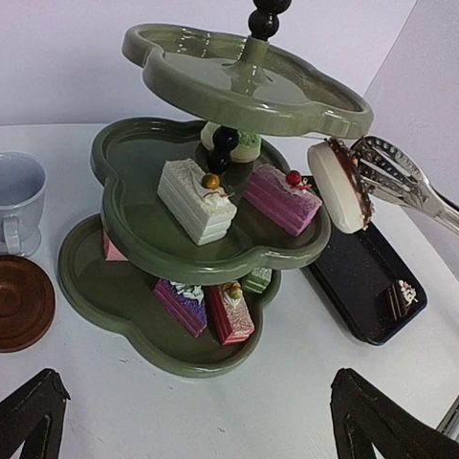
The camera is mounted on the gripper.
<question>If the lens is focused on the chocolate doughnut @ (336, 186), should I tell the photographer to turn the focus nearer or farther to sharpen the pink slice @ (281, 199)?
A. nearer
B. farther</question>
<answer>B</answer>
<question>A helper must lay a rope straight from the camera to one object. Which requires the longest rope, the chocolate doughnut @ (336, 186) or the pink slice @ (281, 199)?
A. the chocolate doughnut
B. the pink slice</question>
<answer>B</answer>
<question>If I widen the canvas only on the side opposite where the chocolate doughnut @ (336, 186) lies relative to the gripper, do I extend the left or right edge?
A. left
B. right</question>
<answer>A</answer>
